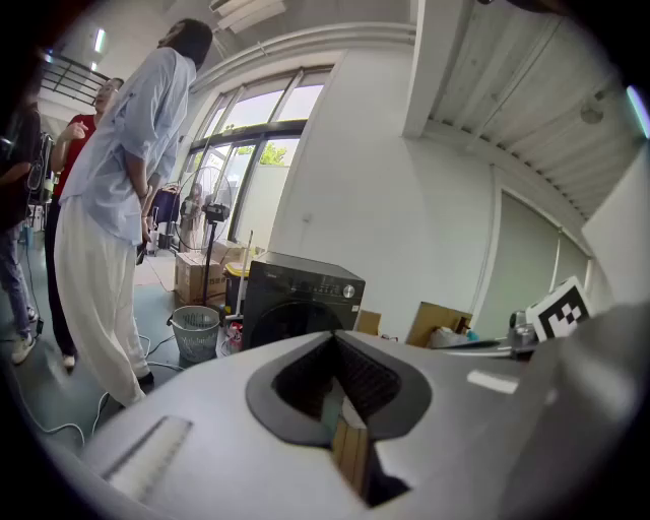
Question: The point at (451,167) vs the point at (233,170): is the first one nearer the camera?
Answer: Yes

Question: what is distance of the point at (188,238) to the camera
Answer: 7.6 ft

Question: What's the z-distance of the point at (228,195) from the camera?
Answer: 7.3 ft

Question: Say the depth of the point at (337,250).
Answer: 4.9 ft

Question: Which one is closer up, the point at (416,334) or the point at (254,304)?
Answer: The point at (254,304)

Question: Roughly how far is the point at (451,167) from the point at (416,334) in the actual scene?
Answer: 5.8 ft

